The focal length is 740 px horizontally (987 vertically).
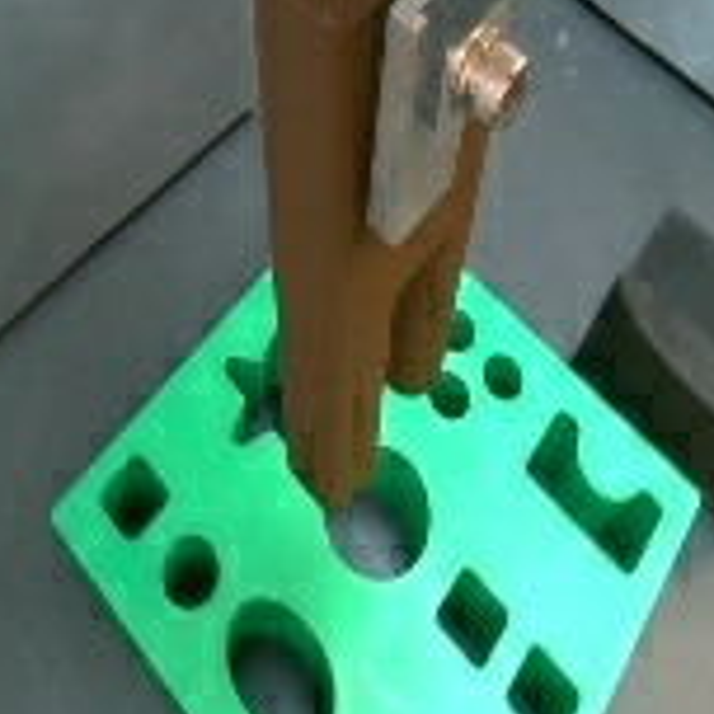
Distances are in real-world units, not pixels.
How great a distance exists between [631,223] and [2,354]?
1.381 ft

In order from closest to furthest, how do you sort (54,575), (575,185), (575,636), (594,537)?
(575,636), (54,575), (594,537), (575,185)

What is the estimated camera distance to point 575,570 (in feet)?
1.210

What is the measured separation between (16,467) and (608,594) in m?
0.315

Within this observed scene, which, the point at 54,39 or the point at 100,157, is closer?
the point at 54,39

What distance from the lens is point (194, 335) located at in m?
0.449

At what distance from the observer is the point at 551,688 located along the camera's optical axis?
360mm

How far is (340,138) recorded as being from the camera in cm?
12.3

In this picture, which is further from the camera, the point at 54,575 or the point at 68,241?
the point at 68,241

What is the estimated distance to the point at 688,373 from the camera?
1.358 feet

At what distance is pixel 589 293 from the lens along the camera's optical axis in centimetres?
49.4

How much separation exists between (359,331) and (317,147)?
4.9cm

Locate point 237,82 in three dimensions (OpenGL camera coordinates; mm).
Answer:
(-85, 146, -508)

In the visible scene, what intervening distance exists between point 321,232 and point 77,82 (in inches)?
13.96

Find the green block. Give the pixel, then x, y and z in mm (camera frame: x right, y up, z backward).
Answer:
(631, 598), at (130, -86, -367)

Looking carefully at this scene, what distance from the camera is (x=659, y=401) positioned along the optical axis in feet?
1.402

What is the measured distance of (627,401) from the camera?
44.2cm

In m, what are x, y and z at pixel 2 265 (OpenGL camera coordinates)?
(-0.212, 0.041, -0.422)
